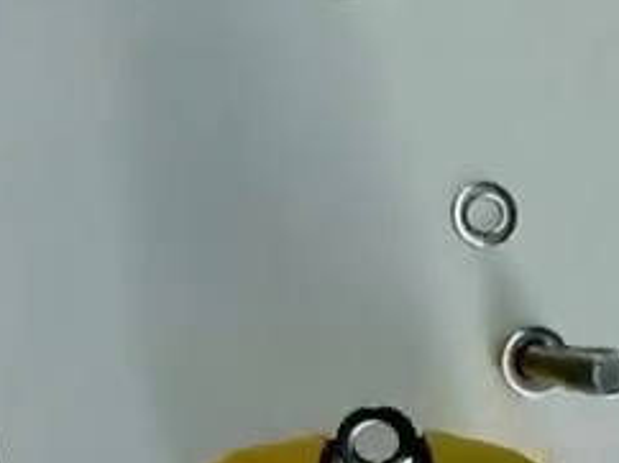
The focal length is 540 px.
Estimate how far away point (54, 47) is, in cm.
18.1
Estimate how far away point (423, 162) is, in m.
0.165
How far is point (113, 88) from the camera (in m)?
0.175
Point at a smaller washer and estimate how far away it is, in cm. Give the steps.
Position in the image: (477, 195)
Opposite edges: (451, 214), (517, 214)
Size in the image = 517 - 451 = 66 px
Actual size: about 2.1 cm
Distance = focal length * actual size / size in the image = 540 * 2.1 / 66 = 17.2 cm
